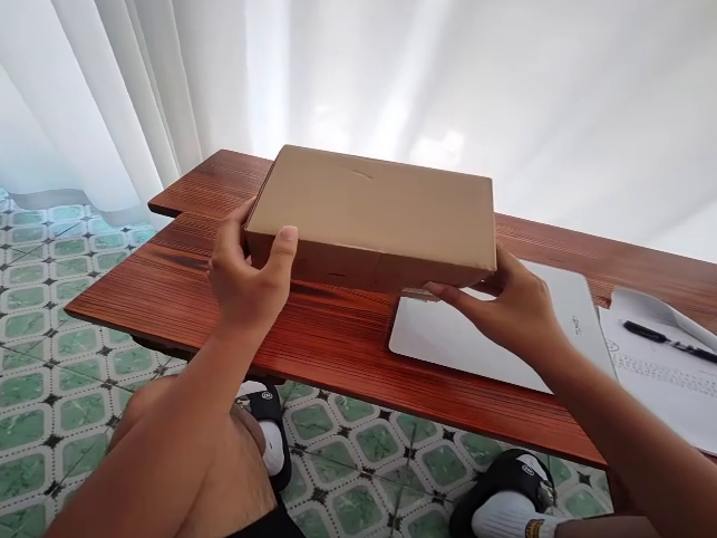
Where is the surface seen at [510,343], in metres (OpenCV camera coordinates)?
(0.124, 0.082, 0.307)

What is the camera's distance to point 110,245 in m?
1.02

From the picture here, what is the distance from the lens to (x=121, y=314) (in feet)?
1.21

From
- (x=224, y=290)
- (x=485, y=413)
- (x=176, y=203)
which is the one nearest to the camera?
(x=224, y=290)

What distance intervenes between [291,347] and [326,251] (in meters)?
0.16

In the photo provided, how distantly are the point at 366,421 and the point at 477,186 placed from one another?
2.401 ft

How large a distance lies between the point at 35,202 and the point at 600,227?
1.43m

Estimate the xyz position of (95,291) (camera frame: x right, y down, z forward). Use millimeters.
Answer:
(-310, 35, 383)

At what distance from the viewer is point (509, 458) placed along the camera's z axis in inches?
31.49

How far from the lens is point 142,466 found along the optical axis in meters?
0.23

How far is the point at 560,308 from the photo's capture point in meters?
0.51

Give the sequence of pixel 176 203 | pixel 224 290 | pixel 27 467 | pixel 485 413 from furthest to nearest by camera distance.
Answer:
1. pixel 27 467
2. pixel 176 203
3. pixel 485 413
4. pixel 224 290

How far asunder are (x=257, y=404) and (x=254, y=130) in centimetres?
72.4

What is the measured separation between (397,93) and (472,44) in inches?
4.65

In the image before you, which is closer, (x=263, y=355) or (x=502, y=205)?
(x=263, y=355)

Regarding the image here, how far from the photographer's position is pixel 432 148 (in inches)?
24.23

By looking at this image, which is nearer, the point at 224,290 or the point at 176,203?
the point at 224,290

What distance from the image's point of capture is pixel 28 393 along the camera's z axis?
698mm

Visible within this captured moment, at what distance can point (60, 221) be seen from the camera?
103.9 centimetres

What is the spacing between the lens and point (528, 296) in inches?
11.96

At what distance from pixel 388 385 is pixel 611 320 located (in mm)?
361

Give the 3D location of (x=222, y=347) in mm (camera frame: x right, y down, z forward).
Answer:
(-108, 81, 267)
